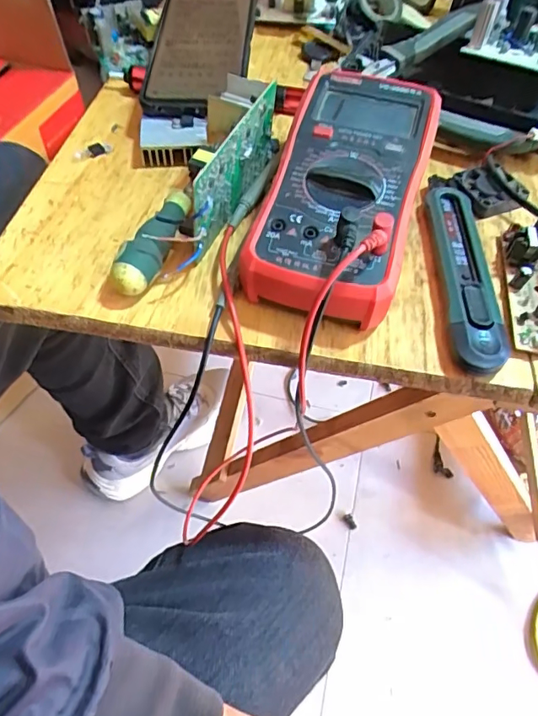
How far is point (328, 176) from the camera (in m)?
0.294
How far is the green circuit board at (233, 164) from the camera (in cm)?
33.0
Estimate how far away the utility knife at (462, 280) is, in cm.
31.7
